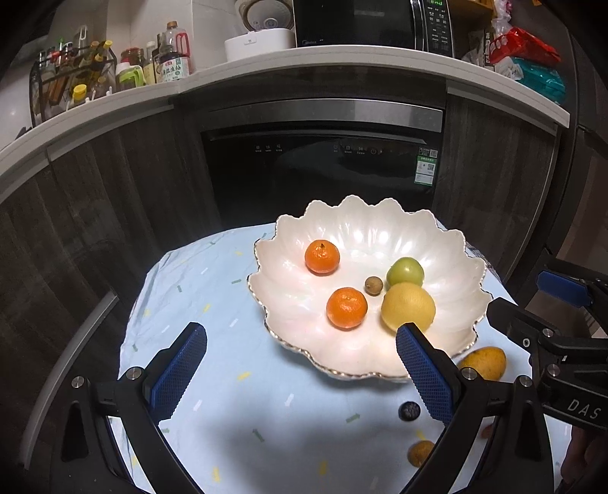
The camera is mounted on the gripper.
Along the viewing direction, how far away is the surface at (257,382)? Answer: 0.215 m.
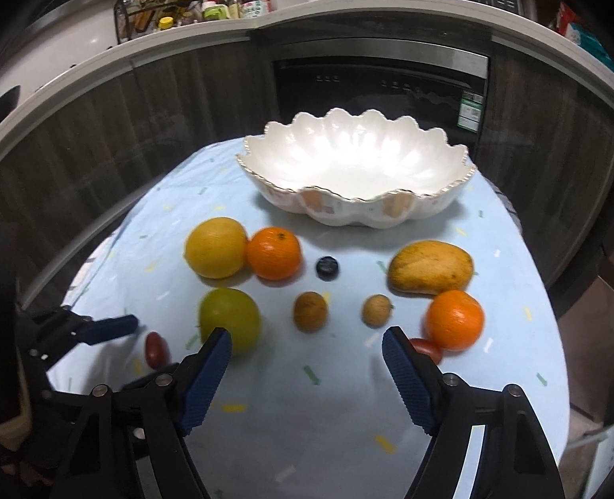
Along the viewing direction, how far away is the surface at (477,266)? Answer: 0.199 m.
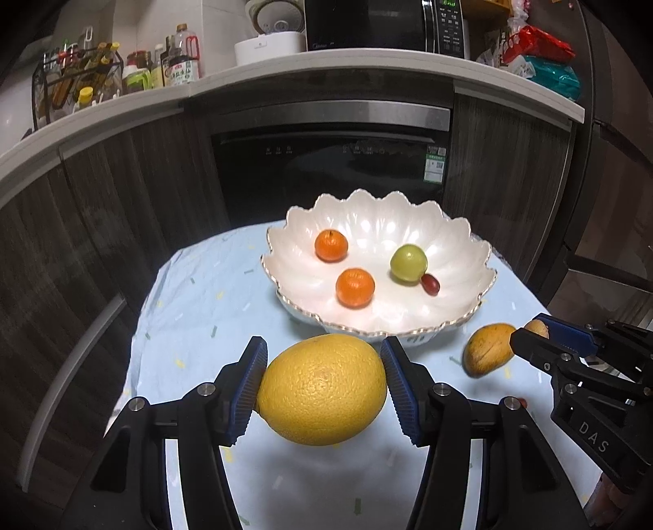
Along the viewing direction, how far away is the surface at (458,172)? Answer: 0.467 m.
